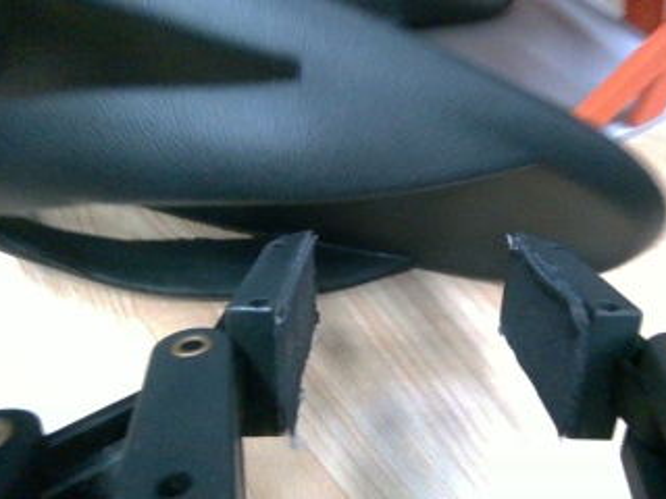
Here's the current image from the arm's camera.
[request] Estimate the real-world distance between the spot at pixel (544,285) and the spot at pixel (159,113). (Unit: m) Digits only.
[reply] 0.079
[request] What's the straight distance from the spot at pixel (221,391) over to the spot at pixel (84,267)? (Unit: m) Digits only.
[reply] 0.126
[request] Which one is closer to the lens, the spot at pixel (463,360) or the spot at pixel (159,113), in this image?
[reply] spot at pixel (159,113)
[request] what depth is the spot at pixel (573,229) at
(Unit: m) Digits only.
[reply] 0.140
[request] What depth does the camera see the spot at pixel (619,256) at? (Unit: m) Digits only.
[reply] 0.158
